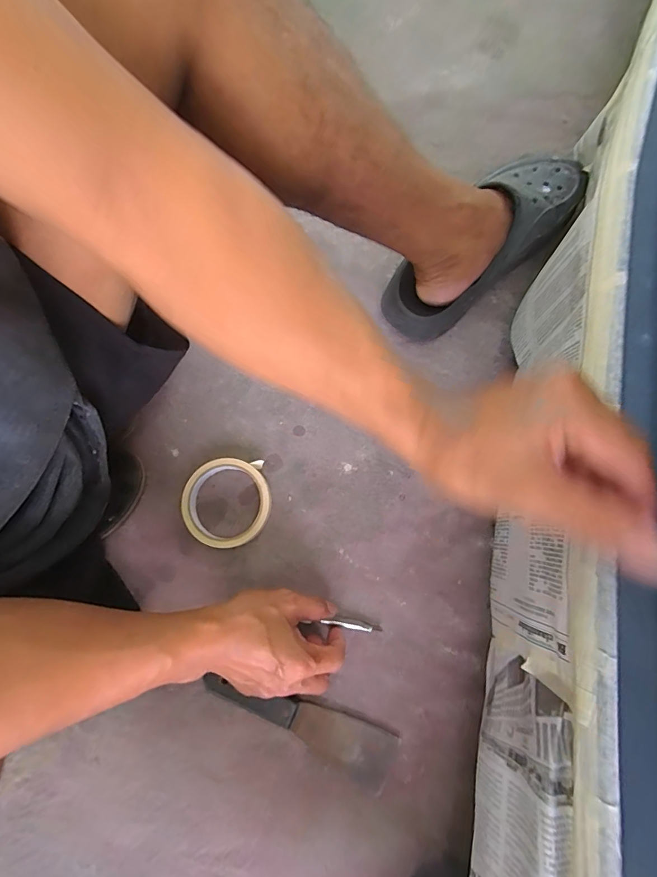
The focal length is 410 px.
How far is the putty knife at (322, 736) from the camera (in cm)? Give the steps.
Edges: (204, 676), (383, 784)
Actual size across the line of sight ≈ 20.4 cm
Apparent size = sqrt((383 - 204)^2 + (784 - 676)^2) = 209 px
Depth = focal length * actual size / apparent size = 410 * 20.4 / 209 = 40.0 cm
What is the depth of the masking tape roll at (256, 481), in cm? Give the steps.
Edges: (225, 457), (225, 550)
Actual size across the line of sight ≈ 10.1 cm
Apparent size = 550 - 457 = 93 px
Depth = focal length * actual size / apparent size = 410 * 10.1 / 93 = 44.5 cm
